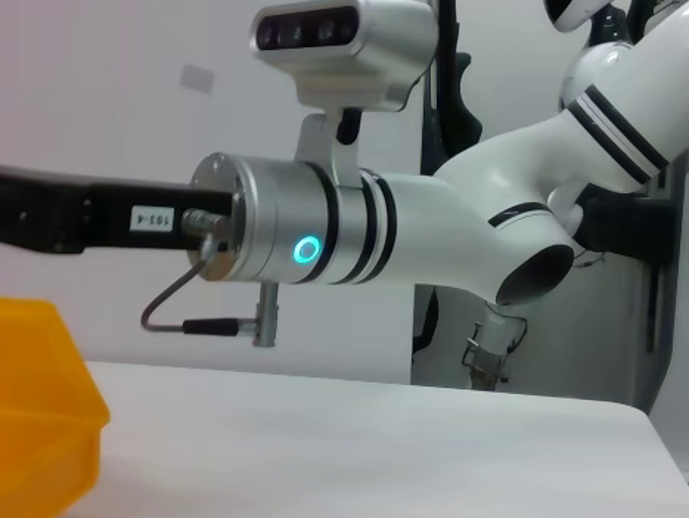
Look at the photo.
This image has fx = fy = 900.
So how far away from us is the surface at (481, 90) in this picture?
(1) 117.9 centimeters
(2) 230.9 centimeters
Answer: (2) 230.9 centimeters
which one is more distant the surface at (584, 427) or the surface at (402, 484)
(1) the surface at (584, 427)
(2) the surface at (402, 484)
Answer: (1) the surface at (584, 427)
Say the depth of the surface at (112, 313).
(1) 46.6 centimeters
(2) 82.9 centimeters
Answer: (2) 82.9 centimeters
What distance is the surface at (272, 428) from the camera at?
(1) 65.7 centimeters
(2) 115.5 centimeters
Answer: (1) 65.7 centimeters
Distance of the surface at (509, 380) from the lens?
(1) 221.9 centimeters
(2) 726.2 centimeters
(3) 329.4 centimeters
(4) 489.1 centimeters
Answer: (1) 221.9 centimeters
Is the separation between the surface at (77, 495) and the camera under 70 centimeters?
(1) Yes
(2) No
Answer: (1) Yes
need distance the surface at (77, 495) to the surface at (272, 428)
(1) 45.2 centimeters
(2) 31.2 centimeters
(3) 21.6 centimeters
(4) 14.9 centimeters
Answer: (3) 21.6 centimeters
